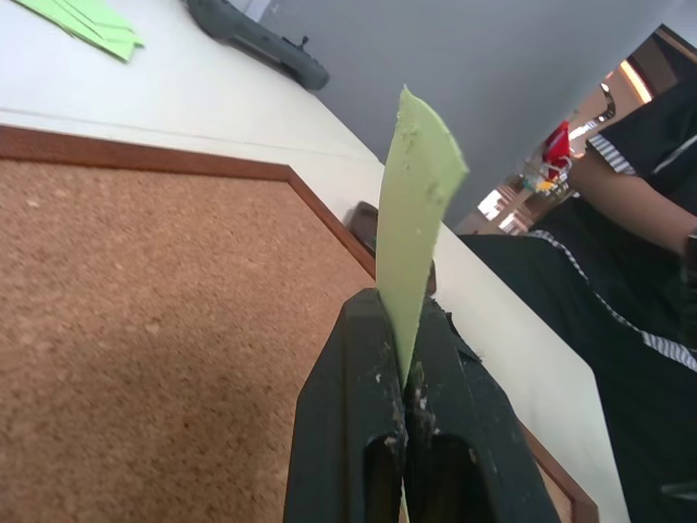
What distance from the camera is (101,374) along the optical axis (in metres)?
0.122

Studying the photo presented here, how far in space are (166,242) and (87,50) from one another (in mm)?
192

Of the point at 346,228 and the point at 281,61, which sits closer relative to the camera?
the point at 346,228

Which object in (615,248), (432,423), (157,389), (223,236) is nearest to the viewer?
(432,423)

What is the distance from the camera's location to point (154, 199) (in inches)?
7.57

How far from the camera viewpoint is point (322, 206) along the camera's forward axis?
0.304 metres

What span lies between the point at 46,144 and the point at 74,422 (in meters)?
0.118

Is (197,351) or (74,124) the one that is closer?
(197,351)

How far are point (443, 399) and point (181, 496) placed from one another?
8.9cm

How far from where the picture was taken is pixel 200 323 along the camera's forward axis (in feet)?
0.524

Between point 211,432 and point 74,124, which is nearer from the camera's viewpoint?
point 211,432

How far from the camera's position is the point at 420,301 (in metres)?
0.066

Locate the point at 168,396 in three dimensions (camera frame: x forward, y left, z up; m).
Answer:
(0.130, 0.055, -0.041)

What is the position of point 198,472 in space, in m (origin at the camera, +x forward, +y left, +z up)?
(0.120, 0.043, -0.059)

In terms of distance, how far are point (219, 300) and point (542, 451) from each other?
8.98 inches

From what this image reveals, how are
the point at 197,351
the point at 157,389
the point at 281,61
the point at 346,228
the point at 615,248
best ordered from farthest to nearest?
the point at 615,248, the point at 281,61, the point at 346,228, the point at 197,351, the point at 157,389

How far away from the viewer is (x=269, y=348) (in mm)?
174

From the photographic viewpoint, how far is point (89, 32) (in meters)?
0.294

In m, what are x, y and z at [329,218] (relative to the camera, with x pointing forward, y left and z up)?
(0.296, 0.014, 0.031)

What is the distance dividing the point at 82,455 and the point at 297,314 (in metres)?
0.109

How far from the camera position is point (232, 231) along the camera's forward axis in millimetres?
214

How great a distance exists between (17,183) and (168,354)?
0.273 ft

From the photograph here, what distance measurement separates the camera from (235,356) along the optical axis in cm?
15.9
